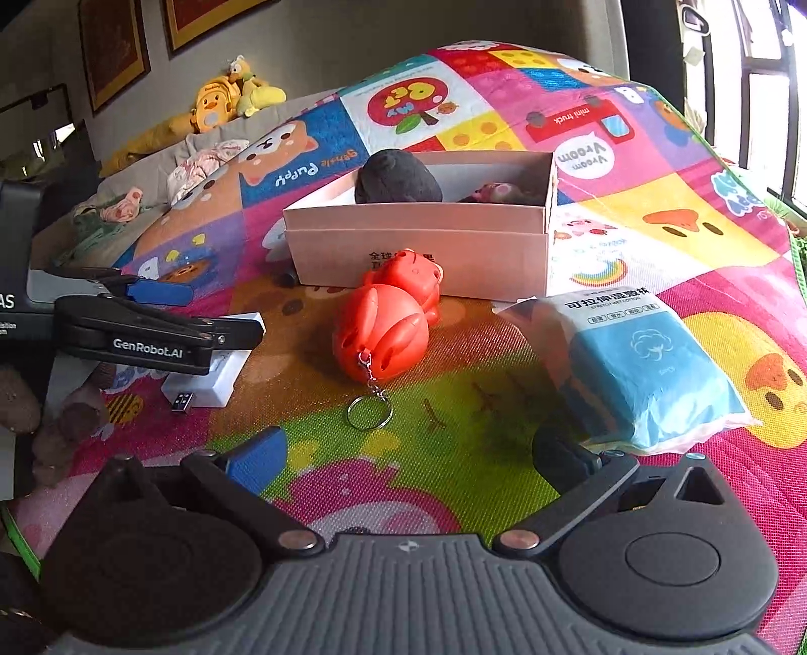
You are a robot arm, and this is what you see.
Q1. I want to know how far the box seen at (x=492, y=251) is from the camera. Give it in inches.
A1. 9.0 inches

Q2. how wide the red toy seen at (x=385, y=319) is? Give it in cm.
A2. 4.5 centimetres

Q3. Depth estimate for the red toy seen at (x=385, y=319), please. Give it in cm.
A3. 18.0 centimetres

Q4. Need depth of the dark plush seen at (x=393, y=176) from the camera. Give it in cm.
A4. 32.4 centimetres

